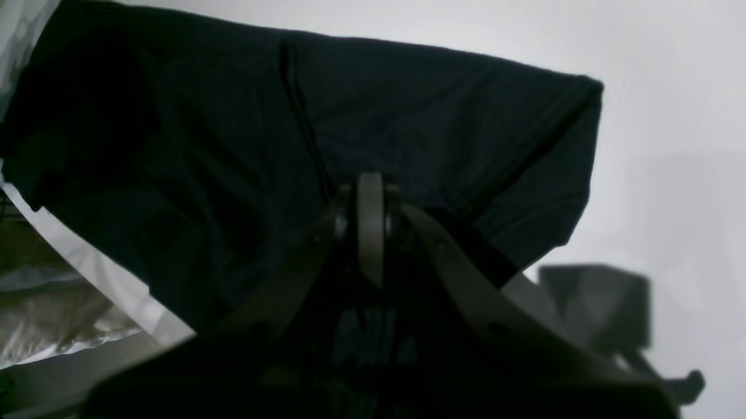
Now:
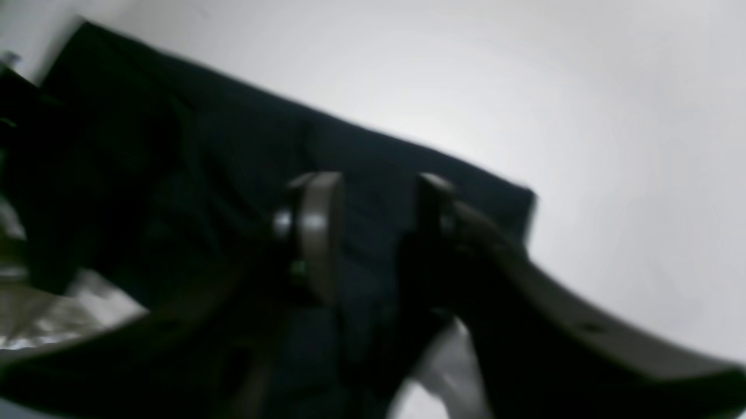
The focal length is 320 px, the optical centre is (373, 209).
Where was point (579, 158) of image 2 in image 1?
[690, 68]
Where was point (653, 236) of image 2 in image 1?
out of view
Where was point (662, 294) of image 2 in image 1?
out of view
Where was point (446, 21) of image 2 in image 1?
out of view
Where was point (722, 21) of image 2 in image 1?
out of view
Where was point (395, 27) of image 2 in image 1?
out of view
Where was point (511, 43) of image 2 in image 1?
out of view
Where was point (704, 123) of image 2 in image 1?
out of view
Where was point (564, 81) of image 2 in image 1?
out of view
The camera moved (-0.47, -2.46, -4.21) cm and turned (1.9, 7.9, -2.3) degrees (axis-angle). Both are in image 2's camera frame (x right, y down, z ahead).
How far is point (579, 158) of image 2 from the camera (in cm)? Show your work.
In image 1: (690, 68)
Lens distortion: small
Without the rotation = (690, 68) rotated by (-1.9, -7.9, 2.3) degrees = (614, 106)
Disparity in y = 106 − 158 = -52 px
Pixels from centre = 106 − 209 = -103 px
Depth = (focal length × move down − pixels from centre × move ahead) / disparity = (320 × (-2.46) − (-103) × (-4.21)) / (-52) = (-787.2 − 433.63) / (-52) = -1220.83 / (-52) = 23.5 cm
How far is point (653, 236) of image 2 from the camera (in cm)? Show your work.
In image 1: out of view, so can't triangulate
Estimated depth ≈ 21.2 cm
